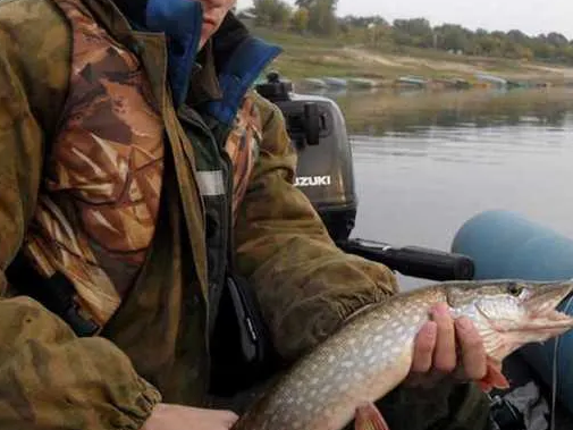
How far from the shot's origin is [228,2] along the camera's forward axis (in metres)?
2.50

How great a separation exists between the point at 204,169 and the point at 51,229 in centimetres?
49

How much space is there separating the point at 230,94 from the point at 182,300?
73 centimetres

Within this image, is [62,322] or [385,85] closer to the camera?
[62,322]

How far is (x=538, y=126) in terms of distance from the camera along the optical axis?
24.2m

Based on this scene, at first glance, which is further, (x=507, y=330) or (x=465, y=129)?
(x=465, y=129)

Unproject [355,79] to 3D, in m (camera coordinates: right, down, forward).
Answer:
(5.00, -9.76, 59.25)

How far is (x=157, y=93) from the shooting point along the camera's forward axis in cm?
223

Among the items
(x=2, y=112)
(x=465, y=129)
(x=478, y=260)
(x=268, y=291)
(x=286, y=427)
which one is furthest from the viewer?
(x=465, y=129)

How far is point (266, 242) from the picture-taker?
2.93 meters

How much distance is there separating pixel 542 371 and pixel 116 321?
2182 millimetres

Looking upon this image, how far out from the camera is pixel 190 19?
2252 millimetres

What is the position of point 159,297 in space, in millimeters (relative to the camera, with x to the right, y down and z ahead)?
(-348, 228, 2289)

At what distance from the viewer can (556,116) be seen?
97.2 ft

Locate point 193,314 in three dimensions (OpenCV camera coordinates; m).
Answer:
(-0.26, 0.28, 2.36)

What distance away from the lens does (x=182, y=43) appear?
229 cm

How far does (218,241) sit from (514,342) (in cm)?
96

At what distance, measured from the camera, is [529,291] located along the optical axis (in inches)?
101

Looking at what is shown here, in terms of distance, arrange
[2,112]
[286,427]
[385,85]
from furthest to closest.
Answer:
[385,85], [286,427], [2,112]

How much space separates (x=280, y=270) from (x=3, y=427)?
47.6 inches

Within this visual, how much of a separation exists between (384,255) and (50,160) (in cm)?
253

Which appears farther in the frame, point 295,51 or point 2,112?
point 295,51

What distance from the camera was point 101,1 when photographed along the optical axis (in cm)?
220
